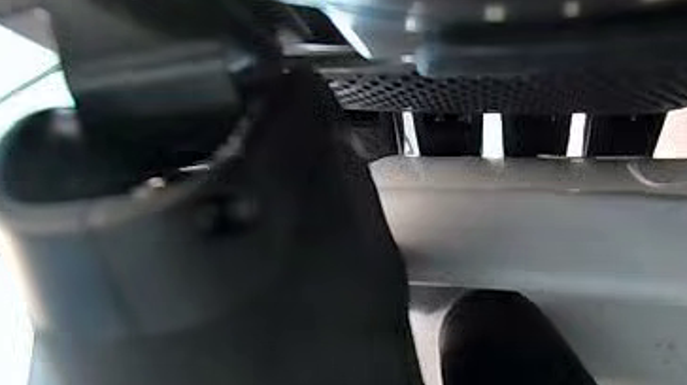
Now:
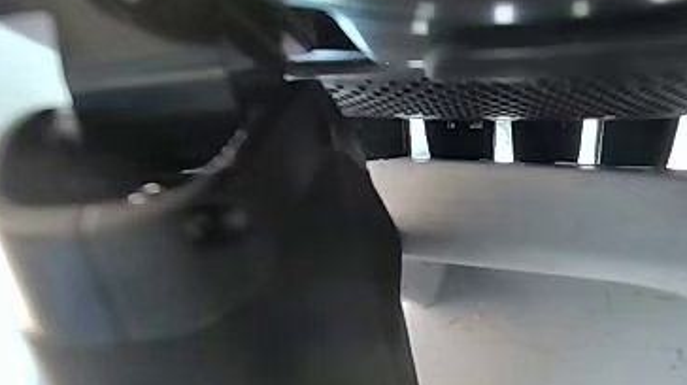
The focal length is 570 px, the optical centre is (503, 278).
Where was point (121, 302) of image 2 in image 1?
on the gripper
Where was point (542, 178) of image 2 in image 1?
moved
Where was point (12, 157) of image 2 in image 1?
on the gripper
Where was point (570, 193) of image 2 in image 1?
moved
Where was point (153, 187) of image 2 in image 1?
on the gripper
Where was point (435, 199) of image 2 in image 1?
moved
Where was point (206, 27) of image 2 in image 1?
on the gripper
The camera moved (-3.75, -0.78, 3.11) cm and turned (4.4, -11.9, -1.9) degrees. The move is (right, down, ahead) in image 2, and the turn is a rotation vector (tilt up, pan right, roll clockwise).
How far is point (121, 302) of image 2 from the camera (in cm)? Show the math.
Same point in image 1: it moves with the camera, so can't triangulate
Depth by eye ≈ 4.8 cm
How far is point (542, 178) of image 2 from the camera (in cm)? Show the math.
Same point in image 1: it moved, so can't triangulate
Depth by eye ≈ 8.2 cm
